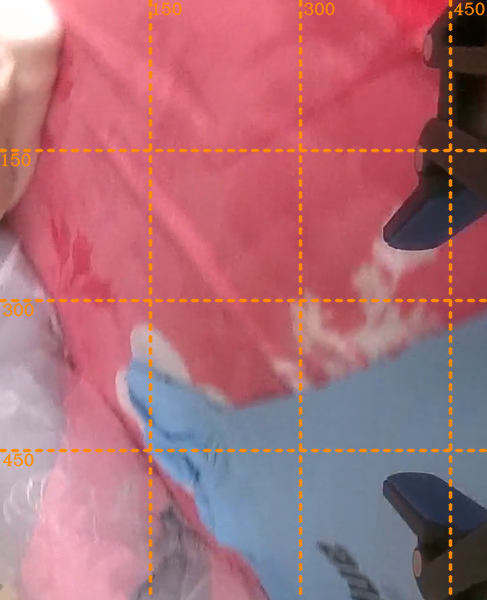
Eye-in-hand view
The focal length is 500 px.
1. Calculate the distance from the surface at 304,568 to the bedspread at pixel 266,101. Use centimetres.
46 centimeters
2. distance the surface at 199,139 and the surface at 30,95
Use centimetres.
18 centimeters
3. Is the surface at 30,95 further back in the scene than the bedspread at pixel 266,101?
yes
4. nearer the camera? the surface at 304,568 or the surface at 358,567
the surface at 358,567
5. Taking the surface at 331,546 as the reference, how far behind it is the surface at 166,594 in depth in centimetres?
16 centimeters
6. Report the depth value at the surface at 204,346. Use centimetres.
40 centimeters
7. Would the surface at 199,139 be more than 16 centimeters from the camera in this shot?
yes
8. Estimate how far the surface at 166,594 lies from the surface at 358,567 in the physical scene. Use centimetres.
30 centimeters
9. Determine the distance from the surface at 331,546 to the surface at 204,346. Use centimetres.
22 centimeters
